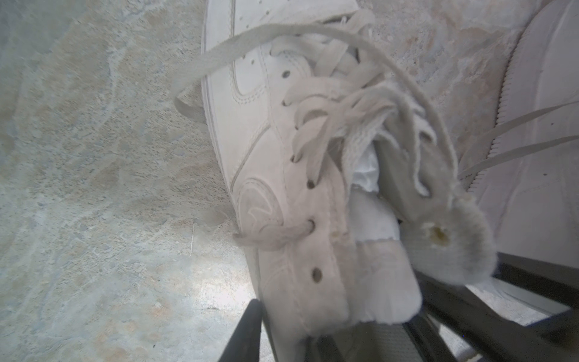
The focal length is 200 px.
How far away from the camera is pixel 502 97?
191 mm

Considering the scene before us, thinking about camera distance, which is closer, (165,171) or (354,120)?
(354,120)

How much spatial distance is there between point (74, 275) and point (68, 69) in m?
0.12

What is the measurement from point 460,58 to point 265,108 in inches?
7.72

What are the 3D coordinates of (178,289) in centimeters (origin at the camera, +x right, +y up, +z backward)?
(-7.4, -6.7, -14.6)

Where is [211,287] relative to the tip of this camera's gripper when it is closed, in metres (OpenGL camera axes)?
(-0.051, -0.017, -0.055)

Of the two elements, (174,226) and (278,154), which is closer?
(278,154)

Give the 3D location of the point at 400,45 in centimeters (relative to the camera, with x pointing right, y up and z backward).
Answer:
(10.0, 11.3, -16.8)

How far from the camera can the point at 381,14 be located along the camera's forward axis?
164 millimetres

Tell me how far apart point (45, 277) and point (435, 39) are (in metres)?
0.34

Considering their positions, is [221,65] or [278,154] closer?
[278,154]

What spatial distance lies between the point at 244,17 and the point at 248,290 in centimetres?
18.2

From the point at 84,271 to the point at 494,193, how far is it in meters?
0.35

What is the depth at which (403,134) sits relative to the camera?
6.8cm

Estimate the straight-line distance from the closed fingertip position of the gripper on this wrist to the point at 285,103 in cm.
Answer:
9.0

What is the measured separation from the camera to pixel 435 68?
17.4cm

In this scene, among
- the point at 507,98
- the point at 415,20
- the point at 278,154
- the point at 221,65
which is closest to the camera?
the point at 278,154

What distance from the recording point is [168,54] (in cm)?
13.7

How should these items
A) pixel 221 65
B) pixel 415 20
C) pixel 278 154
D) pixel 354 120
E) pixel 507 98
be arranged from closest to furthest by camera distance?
pixel 354 120 → pixel 278 154 → pixel 221 65 → pixel 415 20 → pixel 507 98

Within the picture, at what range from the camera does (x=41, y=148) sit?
126 millimetres

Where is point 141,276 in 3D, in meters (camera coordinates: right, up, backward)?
(-0.097, -0.056, -0.141)

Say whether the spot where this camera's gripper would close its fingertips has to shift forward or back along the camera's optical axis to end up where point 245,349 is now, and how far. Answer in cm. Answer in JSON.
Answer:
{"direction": "back", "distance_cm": 3.3}

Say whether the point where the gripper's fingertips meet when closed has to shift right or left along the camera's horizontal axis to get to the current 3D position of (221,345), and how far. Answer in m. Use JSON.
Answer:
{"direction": "left", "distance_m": 0.045}

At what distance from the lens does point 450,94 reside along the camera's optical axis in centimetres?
18.0

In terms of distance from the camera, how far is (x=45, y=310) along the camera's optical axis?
0.13 meters

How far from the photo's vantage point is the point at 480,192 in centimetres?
19.6

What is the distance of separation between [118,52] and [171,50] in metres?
0.03
